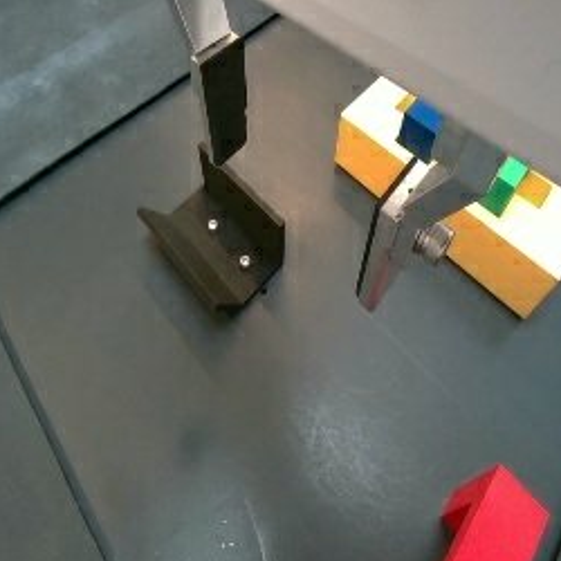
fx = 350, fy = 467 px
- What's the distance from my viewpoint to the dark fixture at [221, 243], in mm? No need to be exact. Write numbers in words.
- three hundred sixty-four millimetres
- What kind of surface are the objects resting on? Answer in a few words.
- A flat, dark grey surface
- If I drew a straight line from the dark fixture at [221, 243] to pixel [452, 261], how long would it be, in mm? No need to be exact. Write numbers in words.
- two hundred thirty-nine millimetres
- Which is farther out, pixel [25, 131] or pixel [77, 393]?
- pixel [25, 131]
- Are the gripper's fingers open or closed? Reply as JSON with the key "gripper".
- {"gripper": "open"}
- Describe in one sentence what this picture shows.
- A robot gripper's two fingers reach over a dark grey surface holding a black angled fixture with two screws, a yellow-orange block with blue and green pieces in it, and a red block-like object.
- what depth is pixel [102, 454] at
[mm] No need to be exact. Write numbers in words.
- two hundred seventy-nine millimetres
